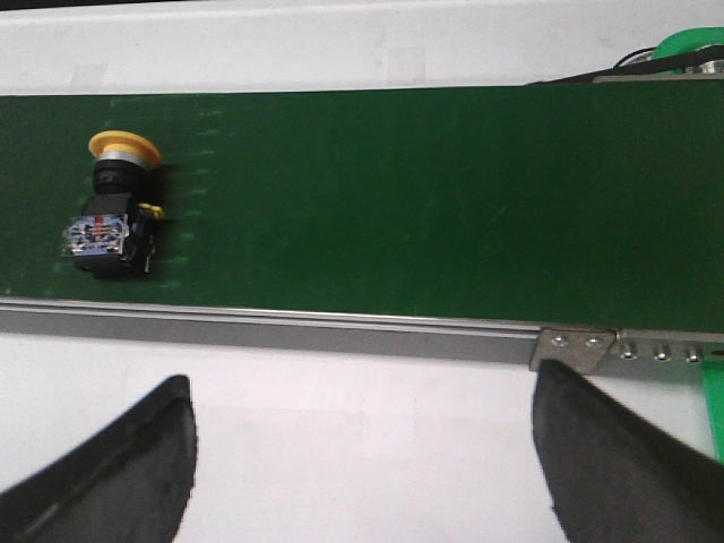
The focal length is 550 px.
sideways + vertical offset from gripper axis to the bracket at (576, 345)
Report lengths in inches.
Right: 4.0 in, down: 2.4 in.
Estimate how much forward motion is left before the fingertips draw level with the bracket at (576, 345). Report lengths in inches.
Roughly 5.4 in.
